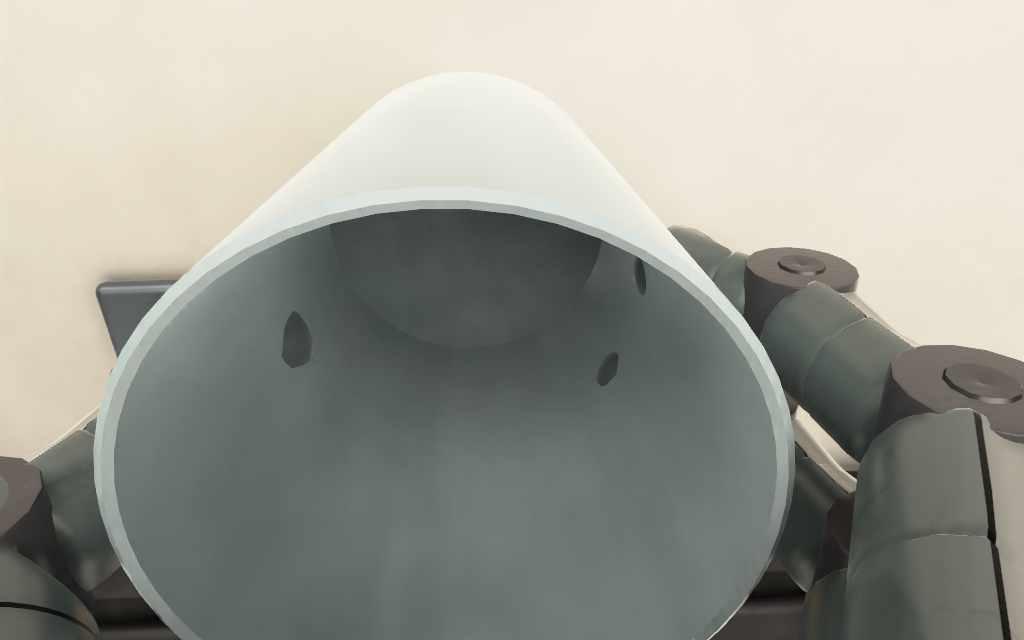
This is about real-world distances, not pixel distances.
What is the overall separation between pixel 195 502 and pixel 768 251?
89 millimetres

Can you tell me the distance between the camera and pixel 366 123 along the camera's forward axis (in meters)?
0.10

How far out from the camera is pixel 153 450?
0.07 metres

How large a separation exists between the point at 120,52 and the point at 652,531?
222 mm

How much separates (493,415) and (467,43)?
0.14m

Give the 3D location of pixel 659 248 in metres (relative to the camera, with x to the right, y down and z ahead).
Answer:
(0.012, -0.006, 0.057)

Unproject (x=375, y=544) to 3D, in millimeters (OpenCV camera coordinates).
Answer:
(-21, 35, 106)

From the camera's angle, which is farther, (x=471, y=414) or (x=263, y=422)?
(x=471, y=414)

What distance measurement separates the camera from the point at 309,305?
0.13 metres

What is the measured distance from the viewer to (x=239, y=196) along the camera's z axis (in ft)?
0.79

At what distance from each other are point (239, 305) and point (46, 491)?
0.104 ft

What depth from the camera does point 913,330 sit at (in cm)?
27.6

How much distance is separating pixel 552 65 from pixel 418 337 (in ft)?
0.37

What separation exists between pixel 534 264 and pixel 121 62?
162 millimetres

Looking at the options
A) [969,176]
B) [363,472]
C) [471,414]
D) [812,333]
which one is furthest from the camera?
[969,176]

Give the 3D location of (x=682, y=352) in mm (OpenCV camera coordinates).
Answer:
(25, 5, 99)

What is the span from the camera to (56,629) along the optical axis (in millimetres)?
63

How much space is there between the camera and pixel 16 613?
0.205 ft

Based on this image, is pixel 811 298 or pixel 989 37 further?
pixel 989 37

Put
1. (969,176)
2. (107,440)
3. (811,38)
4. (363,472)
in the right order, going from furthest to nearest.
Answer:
(969,176) > (811,38) > (363,472) > (107,440)

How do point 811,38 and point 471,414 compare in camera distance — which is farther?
point 811,38

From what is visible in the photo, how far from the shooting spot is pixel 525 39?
22.0 cm

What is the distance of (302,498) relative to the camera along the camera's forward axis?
103 mm
